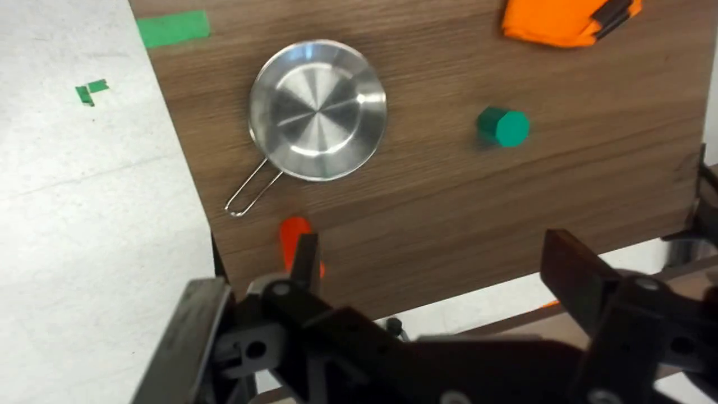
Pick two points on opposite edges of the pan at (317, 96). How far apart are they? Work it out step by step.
True size ≈ 12.9 cm
Edge pixels: (248, 121), (376, 149)
Apparent size = √((376 - 248)² + (149 - 121)²) = 131 px
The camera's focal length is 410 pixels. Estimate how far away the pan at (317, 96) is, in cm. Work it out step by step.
Depth = focal length × true size / apparent size = 410 × 12.9 / 131 = 40.4 cm
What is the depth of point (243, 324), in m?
0.109
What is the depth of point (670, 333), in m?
0.093
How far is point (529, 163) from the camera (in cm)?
49.3
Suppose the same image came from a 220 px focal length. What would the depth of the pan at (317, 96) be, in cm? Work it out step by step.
Depth = focal length × true size / apparent size = 220 × 12.9 / 131 = 21.7 cm
